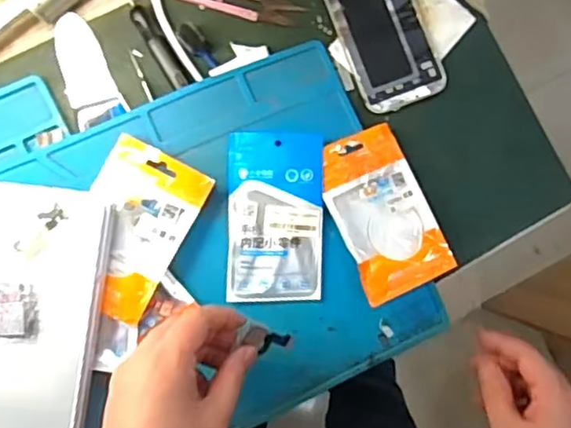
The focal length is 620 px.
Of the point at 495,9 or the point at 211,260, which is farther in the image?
the point at 495,9

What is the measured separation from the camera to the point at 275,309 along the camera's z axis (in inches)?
18.35

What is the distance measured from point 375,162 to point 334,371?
0.532ft

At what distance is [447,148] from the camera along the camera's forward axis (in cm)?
48.4

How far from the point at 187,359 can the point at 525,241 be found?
1.055 metres

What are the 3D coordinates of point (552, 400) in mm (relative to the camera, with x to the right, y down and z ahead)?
(182, 128, 415)

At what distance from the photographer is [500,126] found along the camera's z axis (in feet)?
1.586

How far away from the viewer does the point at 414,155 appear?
1.578 ft

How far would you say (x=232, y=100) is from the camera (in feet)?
1.505

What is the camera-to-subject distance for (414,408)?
1.314 metres

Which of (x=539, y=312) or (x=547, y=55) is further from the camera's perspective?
(x=547, y=55)

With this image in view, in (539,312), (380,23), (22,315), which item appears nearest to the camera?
(22,315)

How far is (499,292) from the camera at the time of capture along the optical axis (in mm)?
1267

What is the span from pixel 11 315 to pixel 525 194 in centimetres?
38.9

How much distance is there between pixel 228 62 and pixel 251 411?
258mm

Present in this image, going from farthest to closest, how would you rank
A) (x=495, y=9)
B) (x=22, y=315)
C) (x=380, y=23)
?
(x=495, y=9) → (x=380, y=23) → (x=22, y=315)

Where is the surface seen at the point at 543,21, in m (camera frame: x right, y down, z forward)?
(0.615, -0.458, 1.398)

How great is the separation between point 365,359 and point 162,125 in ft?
0.764

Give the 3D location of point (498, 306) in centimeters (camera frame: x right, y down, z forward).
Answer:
(43.8, 19.1, 124.7)

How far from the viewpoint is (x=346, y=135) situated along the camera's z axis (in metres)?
0.469

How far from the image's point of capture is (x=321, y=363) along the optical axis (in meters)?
0.473

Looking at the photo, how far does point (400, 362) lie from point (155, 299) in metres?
1.003
